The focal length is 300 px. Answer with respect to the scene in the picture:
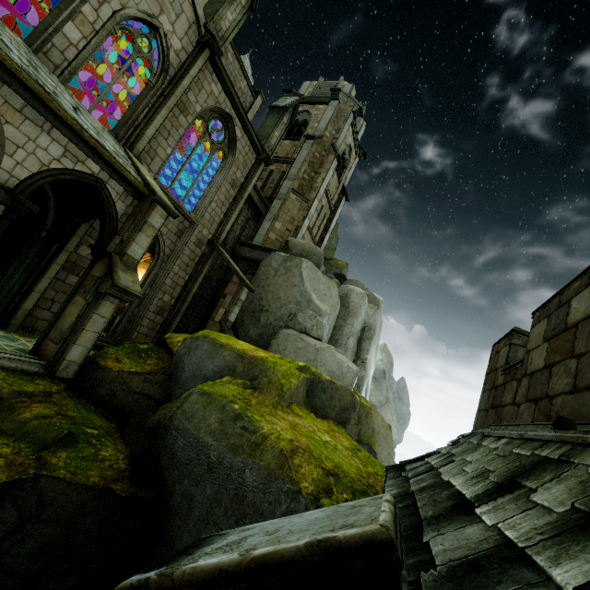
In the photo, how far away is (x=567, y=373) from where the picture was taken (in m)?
3.13

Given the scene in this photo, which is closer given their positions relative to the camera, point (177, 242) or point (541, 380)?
point (541, 380)

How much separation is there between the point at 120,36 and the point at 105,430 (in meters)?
20.3

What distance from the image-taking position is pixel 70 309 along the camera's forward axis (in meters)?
7.98

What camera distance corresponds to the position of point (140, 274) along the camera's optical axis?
56.5 ft

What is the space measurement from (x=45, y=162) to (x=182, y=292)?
877 centimetres

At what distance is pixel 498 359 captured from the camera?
587 cm

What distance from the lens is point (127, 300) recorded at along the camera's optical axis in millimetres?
8438

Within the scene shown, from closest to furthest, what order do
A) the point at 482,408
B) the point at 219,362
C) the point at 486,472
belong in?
the point at 486,472 → the point at 482,408 → the point at 219,362

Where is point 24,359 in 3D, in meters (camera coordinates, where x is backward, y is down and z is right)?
(-6.99, 1.52, -6.41)

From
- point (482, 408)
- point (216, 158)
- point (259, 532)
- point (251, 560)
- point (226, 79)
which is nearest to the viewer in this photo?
point (251, 560)

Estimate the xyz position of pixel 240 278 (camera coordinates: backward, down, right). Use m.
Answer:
(-14.10, -0.77, -2.62)

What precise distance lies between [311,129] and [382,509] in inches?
966

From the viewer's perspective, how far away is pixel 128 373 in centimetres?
816

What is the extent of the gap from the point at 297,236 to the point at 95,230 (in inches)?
451

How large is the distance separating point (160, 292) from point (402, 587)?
14.6 m

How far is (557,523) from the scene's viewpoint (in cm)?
145

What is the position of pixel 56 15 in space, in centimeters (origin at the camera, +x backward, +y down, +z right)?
(-841, -798, -680)

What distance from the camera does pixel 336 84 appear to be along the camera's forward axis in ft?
79.9

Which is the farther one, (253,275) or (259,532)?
(253,275)

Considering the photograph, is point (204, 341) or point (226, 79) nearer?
point (204, 341)

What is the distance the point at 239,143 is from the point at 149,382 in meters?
13.2

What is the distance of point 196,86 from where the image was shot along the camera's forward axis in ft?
41.9
